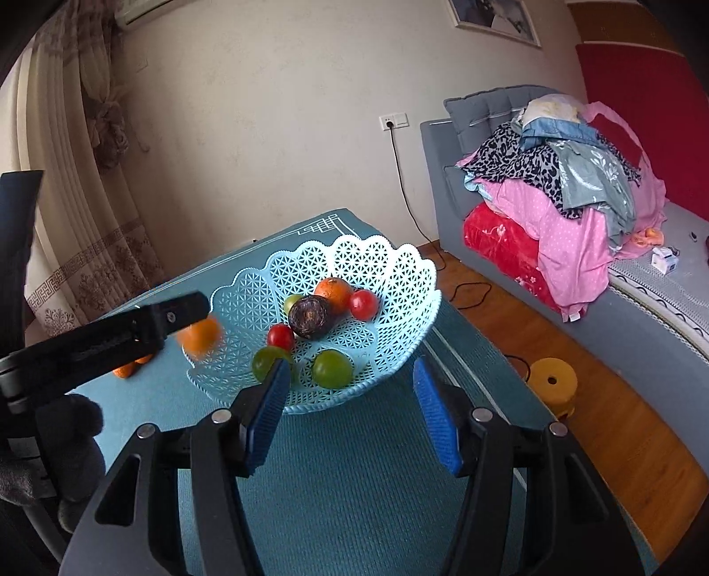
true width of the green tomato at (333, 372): 29 mm
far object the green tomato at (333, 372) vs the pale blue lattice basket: the pale blue lattice basket
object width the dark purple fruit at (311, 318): 40 mm
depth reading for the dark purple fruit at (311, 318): 237 mm
